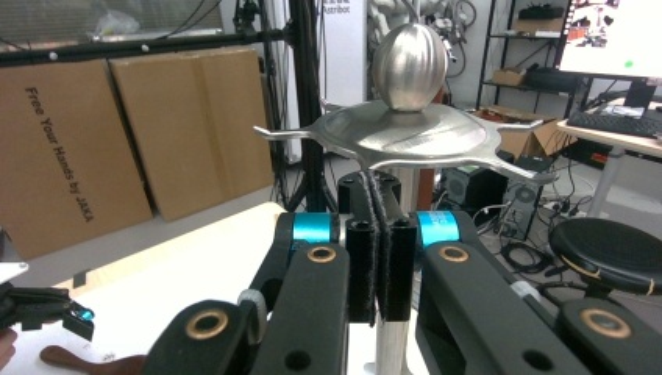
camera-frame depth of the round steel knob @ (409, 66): It's about 0.14 metres away.
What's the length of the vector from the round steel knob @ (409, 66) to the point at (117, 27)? I'd say 2.33 metres.
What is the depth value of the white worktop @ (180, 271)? I'd say 0.66 metres.
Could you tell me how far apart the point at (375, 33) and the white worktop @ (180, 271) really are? Estimated: 2.56 metres.
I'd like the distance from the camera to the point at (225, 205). Around 2.18 metres.
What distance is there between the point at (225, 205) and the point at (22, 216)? Looks like 0.98 metres.
